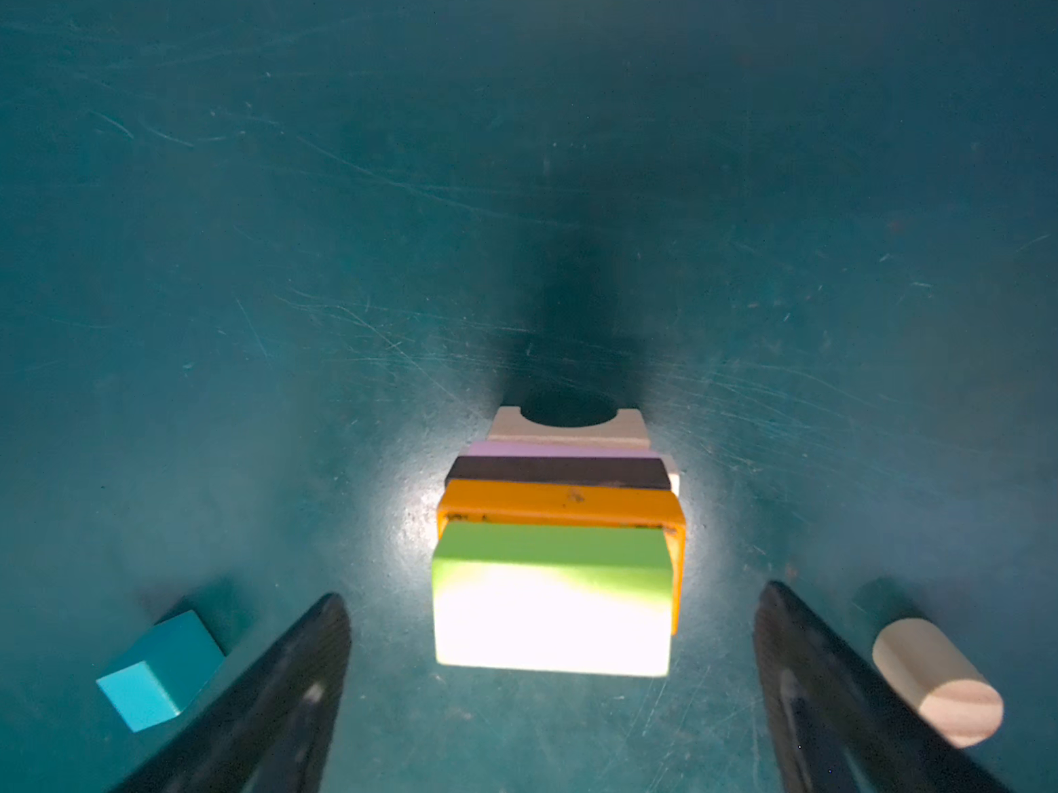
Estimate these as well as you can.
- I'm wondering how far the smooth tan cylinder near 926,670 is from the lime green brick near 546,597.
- 18.7 cm
